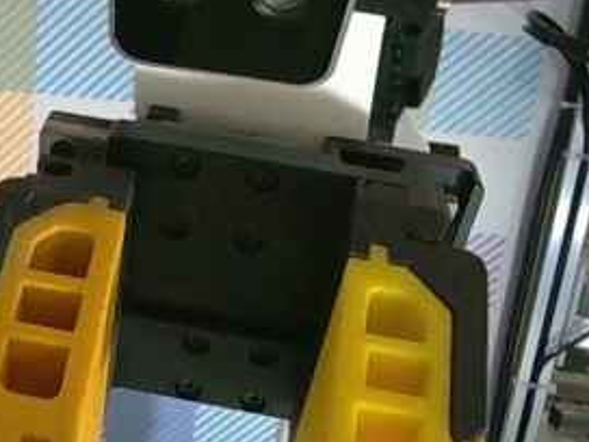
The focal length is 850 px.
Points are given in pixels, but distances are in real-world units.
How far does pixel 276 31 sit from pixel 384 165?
5.0cm

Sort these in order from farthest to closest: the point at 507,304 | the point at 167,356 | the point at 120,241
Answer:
1. the point at 507,304
2. the point at 167,356
3. the point at 120,241

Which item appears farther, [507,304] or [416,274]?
[507,304]

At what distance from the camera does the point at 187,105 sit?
0.208 m

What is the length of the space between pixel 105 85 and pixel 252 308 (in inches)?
22.98

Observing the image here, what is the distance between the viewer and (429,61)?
0.329 meters

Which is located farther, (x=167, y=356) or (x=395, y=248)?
(x=167, y=356)

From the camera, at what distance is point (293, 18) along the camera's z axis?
0.509 ft

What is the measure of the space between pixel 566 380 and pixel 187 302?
3.911ft

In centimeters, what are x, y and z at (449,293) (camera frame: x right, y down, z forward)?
(2.7, 1.3, 16.1)

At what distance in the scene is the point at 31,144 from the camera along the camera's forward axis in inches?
29.32

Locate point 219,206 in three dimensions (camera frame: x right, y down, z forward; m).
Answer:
(-0.016, -0.003, 0.181)

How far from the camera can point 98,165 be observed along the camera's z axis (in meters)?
0.169

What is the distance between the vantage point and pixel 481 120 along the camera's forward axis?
2.568 feet

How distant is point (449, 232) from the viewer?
0.177 m

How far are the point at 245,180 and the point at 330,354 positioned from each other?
44 millimetres

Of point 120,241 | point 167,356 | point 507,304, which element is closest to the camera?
point 120,241

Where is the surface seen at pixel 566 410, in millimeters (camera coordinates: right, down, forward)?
(366, 261, 1234)

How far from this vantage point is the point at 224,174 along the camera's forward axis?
178 millimetres

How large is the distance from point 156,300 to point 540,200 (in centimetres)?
64.9

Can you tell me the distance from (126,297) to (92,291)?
0.048 meters

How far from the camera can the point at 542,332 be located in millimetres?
810
